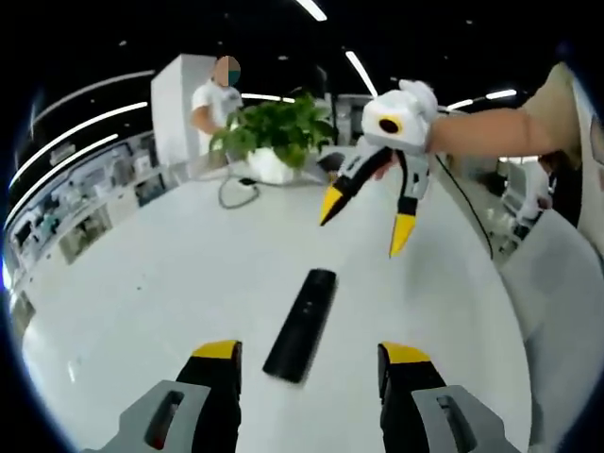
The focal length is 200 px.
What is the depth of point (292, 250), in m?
0.325
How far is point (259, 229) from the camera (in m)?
0.390
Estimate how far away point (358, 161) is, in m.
0.229
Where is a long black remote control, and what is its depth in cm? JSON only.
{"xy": [290, 356], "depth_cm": 16.7}
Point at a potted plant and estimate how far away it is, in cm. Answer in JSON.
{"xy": [276, 136], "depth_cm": 47.6}
